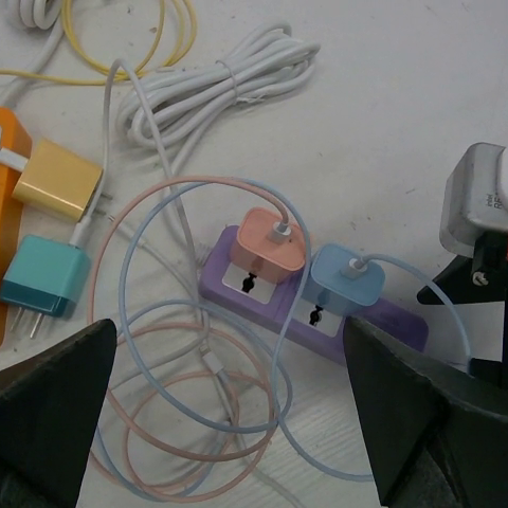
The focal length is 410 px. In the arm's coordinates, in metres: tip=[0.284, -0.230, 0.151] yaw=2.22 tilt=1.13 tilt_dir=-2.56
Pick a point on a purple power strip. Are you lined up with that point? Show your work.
Purple power strip: pixel (407, 327)
Where the gripper would land if lowered straight down: (208, 350)
Error right in the image ≈ 0.133 m
Error up in the image ≈ 0.015 m
Image right, in the arm's axes = (cos(yaw), sin(yaw)) = (cos(2.22), sin(2.22)) = (-0.605, 0.797)
Image up, in the arm's axes = (-sin(yaw), cos(yaw)) = (-0.797, -0.605)
Move = error right · image right + error up · image up = 0.133 · (-0.605, 0.797) + 0.015 · (-0.797, -0.605) = (-0.092, 0.097) m
Target = tip + move = (0.284, -0.230) + (-0.092, 0.097) = (0.192, -0.133) m
Distance to move = √((-0.092)² + 0.097²) = 0.134 m
Lined up (within 0.02 m)? 0.134 ≥ 0.02, so no
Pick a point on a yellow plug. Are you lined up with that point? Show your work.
Yellow plug: pixel (59, 180)
Where the gripper would land if lowered straight down: (208, 350)
Error right in the image ≈ -0.100 m
Error up in the image ≈ 0.103 m
Image right, in the arm's axes = (cos(yaw), sin(yaw)) = (cos(2.22), sin(2.22)) = (-0.605, 0.797)
Image up, in the arm's axes = (-sin(yaw), cos(yaw)) = (-0.797, -0.605)
Move = error right · image right + error up · image up = -0.100 · (-0.605, 0.797) + 0.103 · (-0.797, -0.605) = (-0.022, -0.142) m
Target = tip + move = (0.284, -0.230) + (-0.022, -0.142) = (0.262, -0.372) m
Distance to move = √((-0.022)² + (-0.142)²) = 0.144 m
Lined up (within 0.02 m)? 0.144 ≥ 0.02, so no
